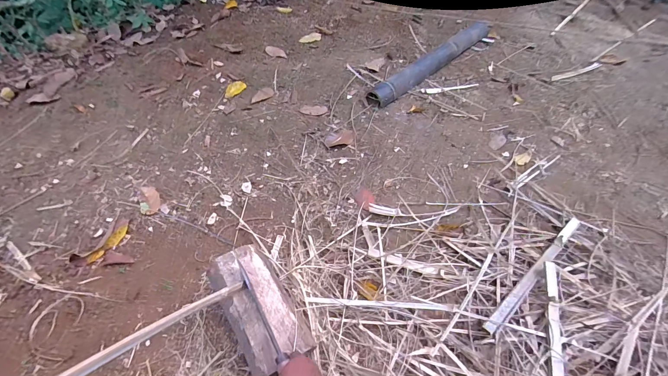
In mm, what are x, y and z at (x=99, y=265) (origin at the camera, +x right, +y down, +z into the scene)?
(-588, 194, 801)

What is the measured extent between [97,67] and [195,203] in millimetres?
973

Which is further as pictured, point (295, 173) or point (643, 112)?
point (643, 112)

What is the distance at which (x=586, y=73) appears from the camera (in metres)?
1.481

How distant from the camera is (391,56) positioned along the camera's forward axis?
148.9 centimetres

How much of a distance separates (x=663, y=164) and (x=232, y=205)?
151.0cm

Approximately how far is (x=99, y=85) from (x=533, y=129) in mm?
1743

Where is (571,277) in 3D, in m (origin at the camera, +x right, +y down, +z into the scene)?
(0.594, 0.223, 0.798)

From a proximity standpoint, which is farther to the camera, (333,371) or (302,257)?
(302,257)

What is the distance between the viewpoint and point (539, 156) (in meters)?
1.127

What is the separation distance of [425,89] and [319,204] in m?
0.743

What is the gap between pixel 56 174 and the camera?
39.15 inches

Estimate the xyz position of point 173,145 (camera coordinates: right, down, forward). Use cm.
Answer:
(-54.6, -14.5, 108.8)

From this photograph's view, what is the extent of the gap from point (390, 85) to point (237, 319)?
3.320 feet

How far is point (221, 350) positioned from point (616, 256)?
1.066m

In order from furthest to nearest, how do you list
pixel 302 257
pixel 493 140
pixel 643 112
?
pixel 643 112, pixel 493 140, pixel 302 257

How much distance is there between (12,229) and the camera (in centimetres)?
87.0

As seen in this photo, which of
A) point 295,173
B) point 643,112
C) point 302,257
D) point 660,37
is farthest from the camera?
point 660,37

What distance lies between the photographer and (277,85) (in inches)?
52.02

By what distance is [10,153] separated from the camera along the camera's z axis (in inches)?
40.99

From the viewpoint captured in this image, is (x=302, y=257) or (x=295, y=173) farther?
(x=295, y=173)

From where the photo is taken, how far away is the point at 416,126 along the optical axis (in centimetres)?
120.2

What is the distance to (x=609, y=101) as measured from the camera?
135.1cm
